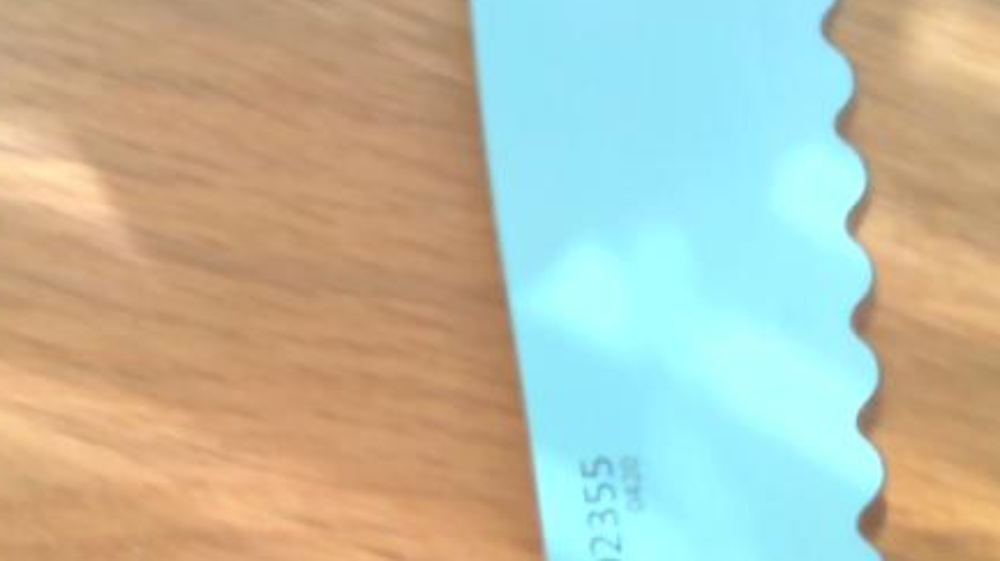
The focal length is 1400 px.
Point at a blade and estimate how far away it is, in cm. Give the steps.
Pixel: (680, 419)
Endpoints: (528, 419), (875, 380)
Span in the image = √((875 − 528)² + (419 − 380)²) = 349 px
Physical span ≈ 3.5 cm
Depth = focal length × physical span ÷ span in the image = 1400 × 3.5 ÷ 349 = 14.0 cm
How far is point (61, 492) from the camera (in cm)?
14.6
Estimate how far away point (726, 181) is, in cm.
14.2
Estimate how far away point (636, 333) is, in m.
0.141
